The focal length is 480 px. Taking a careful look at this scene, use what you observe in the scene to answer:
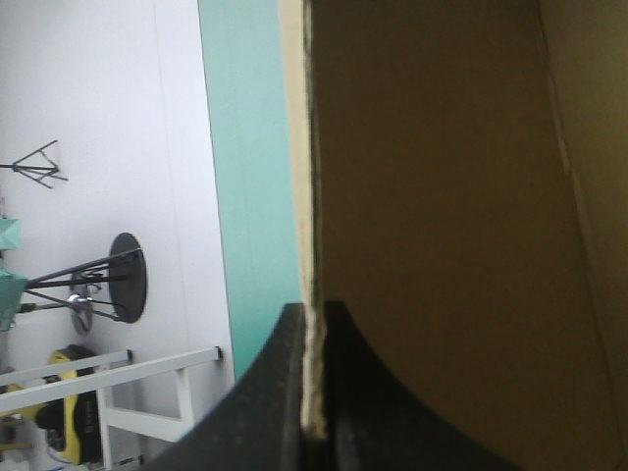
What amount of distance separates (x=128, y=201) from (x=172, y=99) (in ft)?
1.925

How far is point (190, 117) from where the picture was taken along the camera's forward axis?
1912 millimetres

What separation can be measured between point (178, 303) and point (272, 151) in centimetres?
168.9

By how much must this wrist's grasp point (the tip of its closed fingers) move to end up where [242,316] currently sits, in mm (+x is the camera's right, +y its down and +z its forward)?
(-70, 76, 376)

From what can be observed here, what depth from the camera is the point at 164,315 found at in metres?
2.084

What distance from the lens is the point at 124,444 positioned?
2.194m

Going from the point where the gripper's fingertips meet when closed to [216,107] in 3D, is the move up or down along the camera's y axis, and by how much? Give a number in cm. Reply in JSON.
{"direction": "up", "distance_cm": 14.2}

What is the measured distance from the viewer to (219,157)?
51.4cm

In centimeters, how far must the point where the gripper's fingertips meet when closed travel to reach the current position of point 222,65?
43.8

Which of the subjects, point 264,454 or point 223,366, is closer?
point 264,454

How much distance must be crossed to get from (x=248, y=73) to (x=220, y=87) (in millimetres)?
50

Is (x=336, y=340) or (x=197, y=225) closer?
(x=336, y=340)

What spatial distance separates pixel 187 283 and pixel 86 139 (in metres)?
1.199

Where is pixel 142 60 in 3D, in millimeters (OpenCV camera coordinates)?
(-745, -676, 2181)

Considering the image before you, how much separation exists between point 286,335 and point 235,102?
42.2cm

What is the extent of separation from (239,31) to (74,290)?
2.673 m

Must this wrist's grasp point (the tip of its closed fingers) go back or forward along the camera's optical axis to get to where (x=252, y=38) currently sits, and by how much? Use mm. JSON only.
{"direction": "forward", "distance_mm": 348}

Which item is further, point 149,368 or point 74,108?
point 74,108

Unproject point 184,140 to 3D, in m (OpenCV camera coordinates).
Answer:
(-0.501, -0.284, 1.949)

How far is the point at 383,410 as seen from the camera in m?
0.072

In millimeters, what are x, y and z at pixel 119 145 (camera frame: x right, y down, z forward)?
(-924, -319, 2366)

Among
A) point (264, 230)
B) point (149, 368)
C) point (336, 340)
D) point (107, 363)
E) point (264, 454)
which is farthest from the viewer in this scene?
point (107, 363)

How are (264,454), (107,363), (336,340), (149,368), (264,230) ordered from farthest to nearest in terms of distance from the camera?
(107,363) → (149,368) → (264,230) → (336,340) → (264,454)

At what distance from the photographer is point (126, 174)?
7.608 feet

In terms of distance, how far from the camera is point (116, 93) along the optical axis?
2375mm

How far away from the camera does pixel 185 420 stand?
5.722 ft

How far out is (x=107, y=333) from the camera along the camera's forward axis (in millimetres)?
2497
